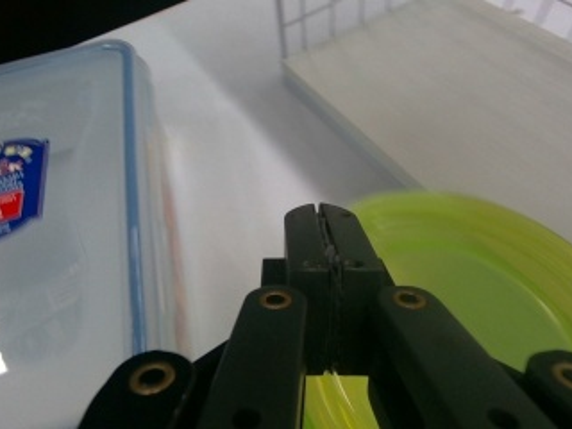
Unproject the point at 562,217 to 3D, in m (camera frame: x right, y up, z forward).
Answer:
(0.126, -0.001, 0.177)

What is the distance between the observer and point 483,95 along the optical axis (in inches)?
8.79

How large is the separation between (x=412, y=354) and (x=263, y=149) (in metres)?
0.194

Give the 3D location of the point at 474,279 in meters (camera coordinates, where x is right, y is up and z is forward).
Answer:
(0.082, -0.028, 0.169)

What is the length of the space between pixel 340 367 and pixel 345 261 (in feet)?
0.071

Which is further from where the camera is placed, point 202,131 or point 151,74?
point 151,74

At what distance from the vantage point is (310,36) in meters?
0.296

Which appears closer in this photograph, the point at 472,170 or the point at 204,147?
the point at 472,170

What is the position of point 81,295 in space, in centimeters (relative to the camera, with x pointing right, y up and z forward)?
(-6.7, -2.7, 12.7)

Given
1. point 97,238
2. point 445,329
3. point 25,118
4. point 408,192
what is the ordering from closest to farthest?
point 445,329
point 97,238
point 25,118
point 408,192

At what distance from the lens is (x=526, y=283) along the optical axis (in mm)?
161

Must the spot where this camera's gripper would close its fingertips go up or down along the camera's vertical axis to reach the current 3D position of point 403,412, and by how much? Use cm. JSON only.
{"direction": "down", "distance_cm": 2.5}

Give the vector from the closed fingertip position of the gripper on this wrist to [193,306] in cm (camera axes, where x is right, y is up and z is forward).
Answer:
(-5.3, -3.9, 7.7)

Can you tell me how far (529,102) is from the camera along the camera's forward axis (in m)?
0.217

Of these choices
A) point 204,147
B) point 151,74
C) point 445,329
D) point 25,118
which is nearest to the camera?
point 445,329

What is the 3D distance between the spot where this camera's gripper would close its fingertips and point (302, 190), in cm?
10.9

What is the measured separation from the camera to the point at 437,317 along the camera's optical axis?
6.6 cm

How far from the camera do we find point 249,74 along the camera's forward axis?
28.1 cm

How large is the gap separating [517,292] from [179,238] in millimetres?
163

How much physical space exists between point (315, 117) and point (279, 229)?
85mm

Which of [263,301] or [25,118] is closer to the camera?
[263,301]

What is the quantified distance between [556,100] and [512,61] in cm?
3.9

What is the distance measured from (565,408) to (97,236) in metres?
0.135

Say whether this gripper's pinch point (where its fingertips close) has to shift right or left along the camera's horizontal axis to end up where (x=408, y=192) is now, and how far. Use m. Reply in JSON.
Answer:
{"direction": "right", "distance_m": 0.058}

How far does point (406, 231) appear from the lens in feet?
0.608

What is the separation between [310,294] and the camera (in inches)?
3.09

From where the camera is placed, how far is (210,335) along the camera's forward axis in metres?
0.181
